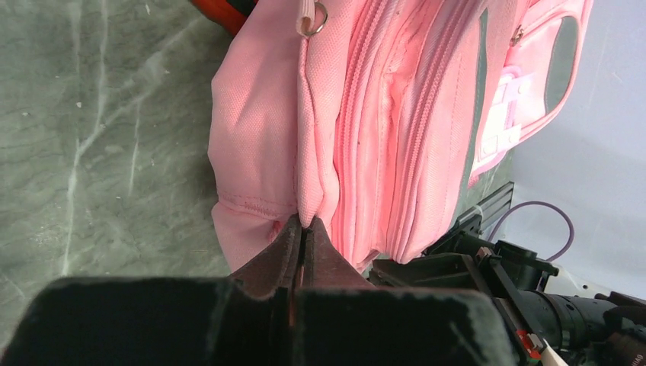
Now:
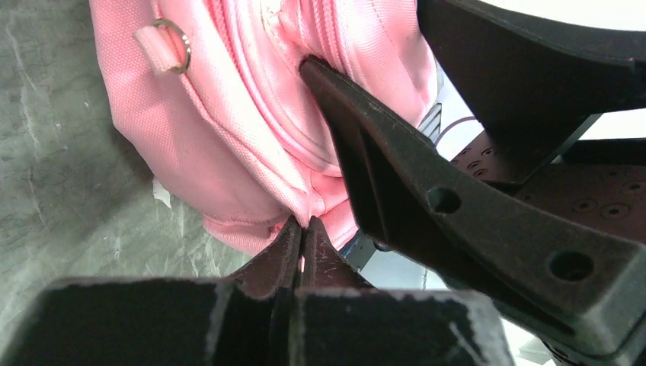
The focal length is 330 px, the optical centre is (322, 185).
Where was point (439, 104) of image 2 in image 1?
[512, 183]
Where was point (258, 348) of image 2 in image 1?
on the gripper
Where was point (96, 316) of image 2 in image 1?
on the gripper
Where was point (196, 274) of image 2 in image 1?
hidden
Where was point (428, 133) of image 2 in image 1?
[497, 207]
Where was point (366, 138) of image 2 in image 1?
moved
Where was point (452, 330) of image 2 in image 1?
on the gripper
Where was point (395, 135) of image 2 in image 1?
moved
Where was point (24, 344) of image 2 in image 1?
on the gripper
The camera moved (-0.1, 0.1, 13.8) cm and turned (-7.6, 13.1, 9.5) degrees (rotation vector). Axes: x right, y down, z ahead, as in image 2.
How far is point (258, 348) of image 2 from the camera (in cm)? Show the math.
Match in image 1: it moves with the camera, so can't triangulate
Depth ≈ 5.0 cm
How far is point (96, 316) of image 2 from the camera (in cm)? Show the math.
Match in image 1: it moves with the camera, so can't triangulate
Depth ≈ 3.2 cm
